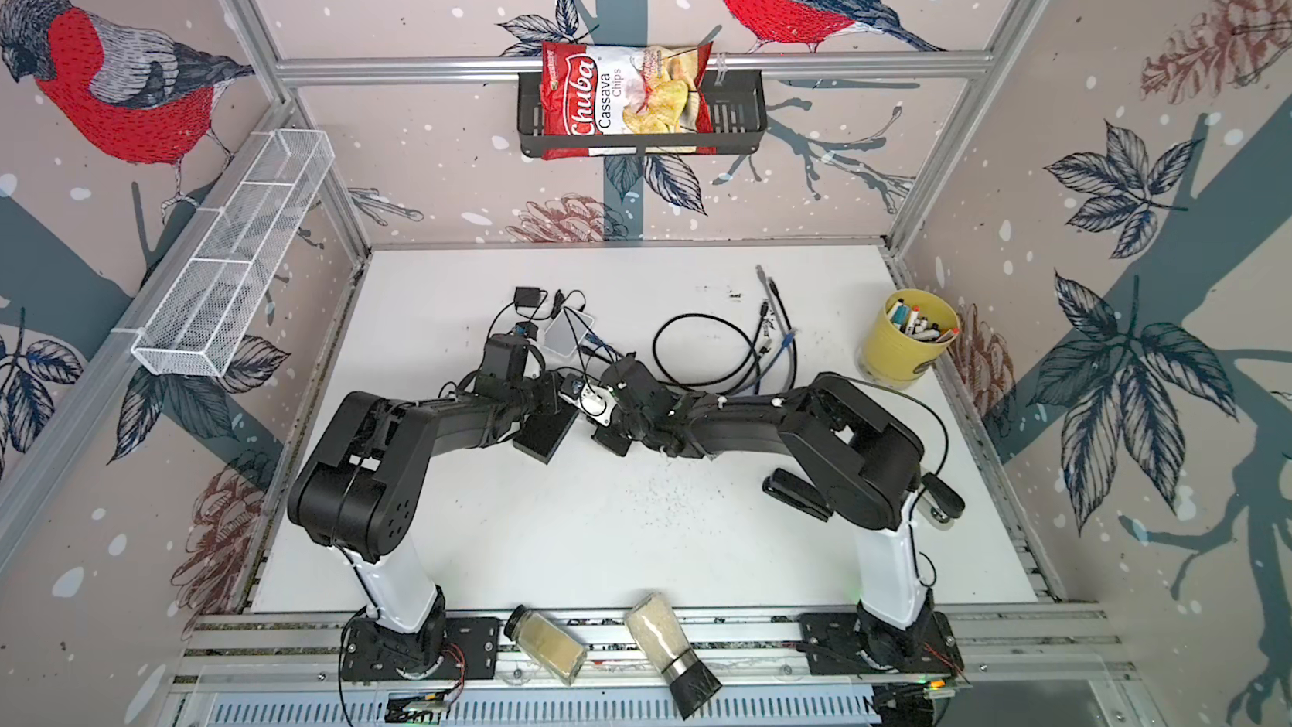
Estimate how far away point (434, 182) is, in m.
1.168
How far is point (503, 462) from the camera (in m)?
0.920
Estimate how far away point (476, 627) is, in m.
0.753
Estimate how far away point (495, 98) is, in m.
1.045
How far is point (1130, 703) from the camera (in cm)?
71.1
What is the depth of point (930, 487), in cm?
84.4
